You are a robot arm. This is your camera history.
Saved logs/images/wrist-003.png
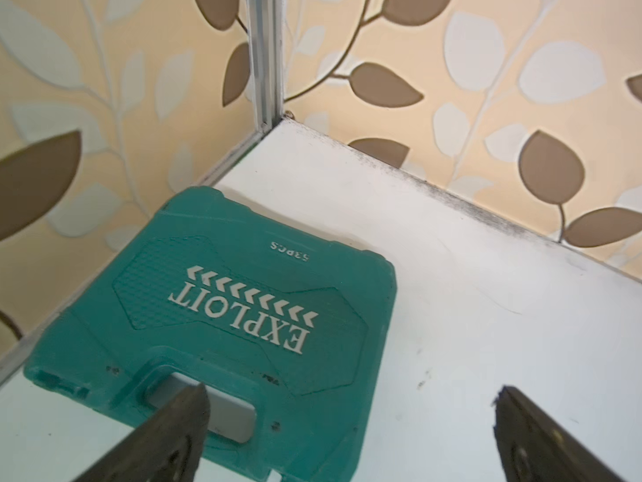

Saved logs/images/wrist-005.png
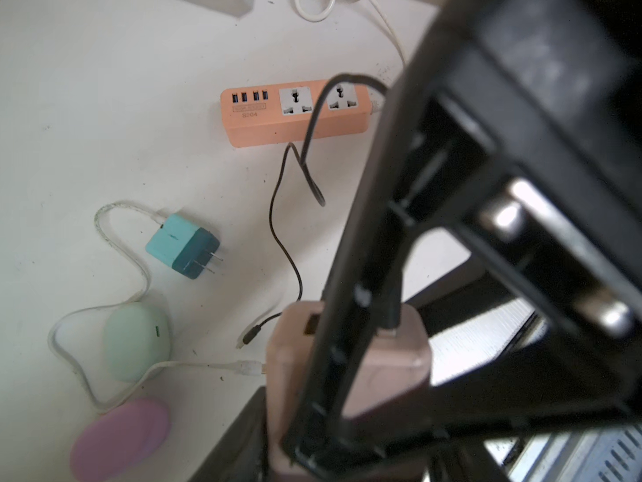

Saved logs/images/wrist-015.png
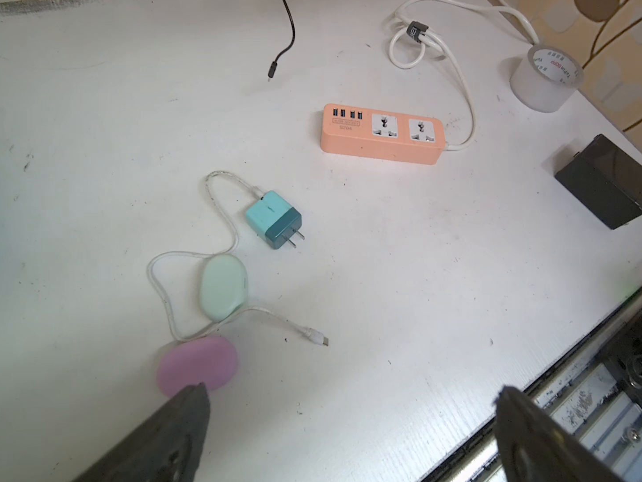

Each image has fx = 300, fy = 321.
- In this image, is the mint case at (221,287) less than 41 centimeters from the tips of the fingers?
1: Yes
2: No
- 1
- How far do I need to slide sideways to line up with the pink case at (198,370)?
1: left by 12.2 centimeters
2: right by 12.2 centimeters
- 1
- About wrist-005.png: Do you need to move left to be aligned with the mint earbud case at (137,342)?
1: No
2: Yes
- 2
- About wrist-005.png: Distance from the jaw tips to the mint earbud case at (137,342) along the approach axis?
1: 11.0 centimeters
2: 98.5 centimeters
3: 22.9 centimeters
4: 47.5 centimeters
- 1
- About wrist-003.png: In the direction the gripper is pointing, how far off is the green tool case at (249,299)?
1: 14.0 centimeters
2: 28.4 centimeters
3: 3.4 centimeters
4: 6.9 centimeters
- 1
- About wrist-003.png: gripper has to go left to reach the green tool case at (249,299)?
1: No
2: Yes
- 2
